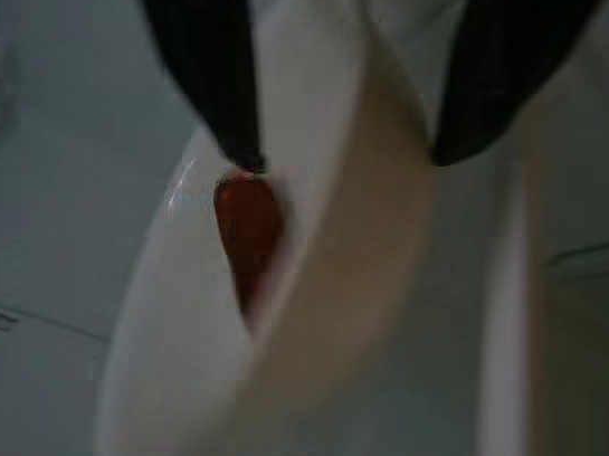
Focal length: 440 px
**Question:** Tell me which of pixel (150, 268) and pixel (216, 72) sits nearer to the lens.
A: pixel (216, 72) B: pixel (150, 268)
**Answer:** A

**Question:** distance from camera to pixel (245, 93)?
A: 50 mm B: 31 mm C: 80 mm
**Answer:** C

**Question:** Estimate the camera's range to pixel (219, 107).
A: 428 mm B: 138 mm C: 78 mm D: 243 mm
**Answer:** C

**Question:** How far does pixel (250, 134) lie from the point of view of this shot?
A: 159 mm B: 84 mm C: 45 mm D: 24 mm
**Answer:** B

